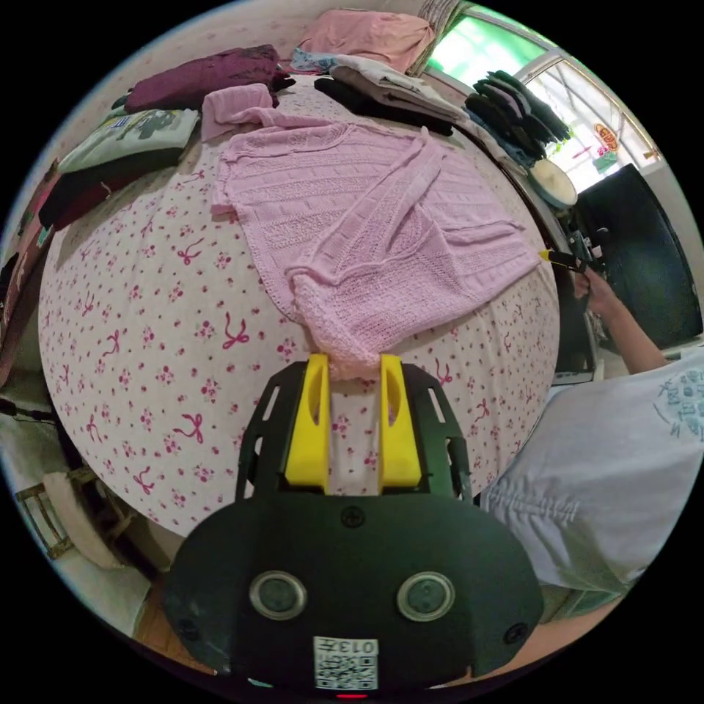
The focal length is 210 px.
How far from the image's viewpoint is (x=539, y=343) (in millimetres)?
299

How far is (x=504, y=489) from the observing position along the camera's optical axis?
0.233 metres

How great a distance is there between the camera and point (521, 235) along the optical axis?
1.156ft

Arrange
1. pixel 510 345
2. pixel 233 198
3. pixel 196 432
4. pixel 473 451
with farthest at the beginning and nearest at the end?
1. pixel 510 345
2. pixel 473 451
3. pixel 233 198
4. pixel 196 432

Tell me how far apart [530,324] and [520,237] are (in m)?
0.241

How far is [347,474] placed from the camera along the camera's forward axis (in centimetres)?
16.9

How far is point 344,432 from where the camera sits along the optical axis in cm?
17.3

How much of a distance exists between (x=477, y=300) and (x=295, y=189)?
26.3 centimetres

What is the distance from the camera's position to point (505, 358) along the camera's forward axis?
25.2 cm

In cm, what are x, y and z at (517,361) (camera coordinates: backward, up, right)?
(-26.3, -0.7, 25.3)

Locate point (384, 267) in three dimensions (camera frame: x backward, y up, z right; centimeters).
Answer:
(-19.6, 9.1, 3.0)

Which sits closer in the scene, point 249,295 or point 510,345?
point 249,295

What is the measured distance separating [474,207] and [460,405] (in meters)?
0.361

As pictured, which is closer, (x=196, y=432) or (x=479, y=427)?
(x=196, y=432)

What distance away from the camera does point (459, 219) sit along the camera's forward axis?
0.261 m

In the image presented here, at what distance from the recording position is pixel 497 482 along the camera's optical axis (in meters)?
0.242

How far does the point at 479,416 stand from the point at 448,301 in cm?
14.7

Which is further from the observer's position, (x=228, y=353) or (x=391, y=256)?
(x=391, y=256)

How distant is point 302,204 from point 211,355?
0.597 ft

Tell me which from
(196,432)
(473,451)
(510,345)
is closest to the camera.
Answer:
(196,432)

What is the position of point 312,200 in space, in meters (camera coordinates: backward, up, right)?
(-0.192, 0.177, -0.048)

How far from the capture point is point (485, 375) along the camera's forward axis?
9.21 inches
